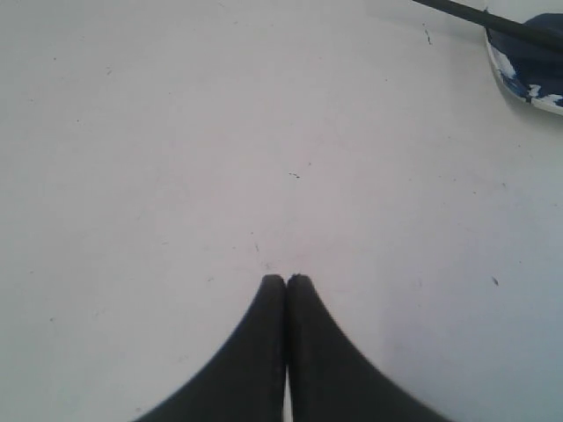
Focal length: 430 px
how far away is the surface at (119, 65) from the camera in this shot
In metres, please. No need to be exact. Approx. 0.46 metres.
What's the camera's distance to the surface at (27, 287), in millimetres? Approx. 273 millimetres.
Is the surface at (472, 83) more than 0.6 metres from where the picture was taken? Nope.
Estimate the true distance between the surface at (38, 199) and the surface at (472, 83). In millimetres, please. Approx. 364 millimetres.
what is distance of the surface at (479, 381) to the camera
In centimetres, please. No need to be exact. Approx. 21 centimetres.
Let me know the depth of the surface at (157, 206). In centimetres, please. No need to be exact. Approx. 31 centimetres.
